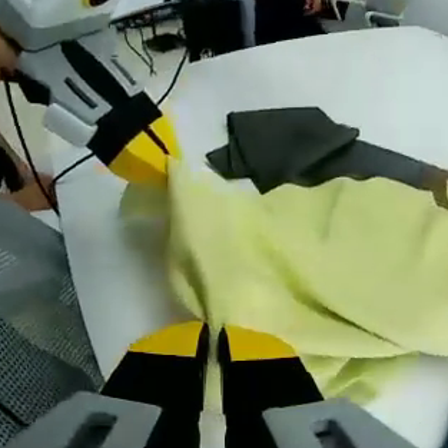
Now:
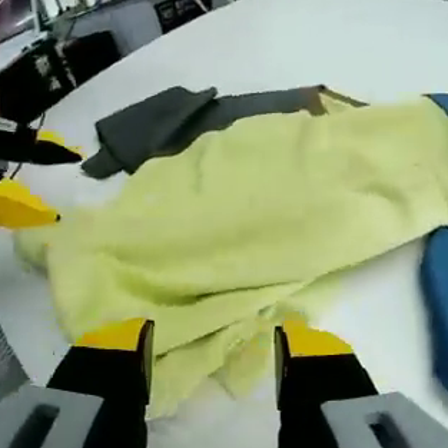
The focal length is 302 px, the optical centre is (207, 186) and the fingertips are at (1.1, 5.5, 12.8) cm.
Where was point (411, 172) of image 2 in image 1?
out of view
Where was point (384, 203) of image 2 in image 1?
out of view
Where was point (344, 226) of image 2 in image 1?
[431, 326]
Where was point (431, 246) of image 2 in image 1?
out of view
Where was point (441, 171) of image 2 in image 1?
out of view
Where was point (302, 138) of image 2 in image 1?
[426, 227]
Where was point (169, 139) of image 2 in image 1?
[307, 169]
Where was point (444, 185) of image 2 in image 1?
out of view
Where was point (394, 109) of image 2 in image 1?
out of view
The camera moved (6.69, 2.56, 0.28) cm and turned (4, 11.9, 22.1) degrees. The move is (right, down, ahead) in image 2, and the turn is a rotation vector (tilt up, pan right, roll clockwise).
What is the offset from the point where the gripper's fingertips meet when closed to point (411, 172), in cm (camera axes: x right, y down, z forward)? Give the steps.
In image 1: out of view, so can't triangulate
Estimated depth: about 18.1 cm
Right of the camera: about 14.6 cm
Down from the camera: about -1.0 cm
From the fingertips = (right, down, depth) - fingertips = (14.6, -1.0, 18.1) - (1.1, 5.5, 12.8) = (13.5, -6.5, 5.3) cm
Would the fingertips close on that exact spot? no
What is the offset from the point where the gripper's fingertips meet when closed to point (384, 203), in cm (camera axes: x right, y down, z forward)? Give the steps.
In image 1: out of view, so can't triangulate
Estimated depth: about 18.3 cm
Right of the camera: about 12.2 cm
Down from the camera: about 1.2 cm
From the fingertips = (right, down, depth) - fingertips = (12.2, 1.2, 18.3) - (1.1, 5.5, 12.8) = (11.1, -4.3, 5.5) cm
Would the fingertips close on that exact spot? no
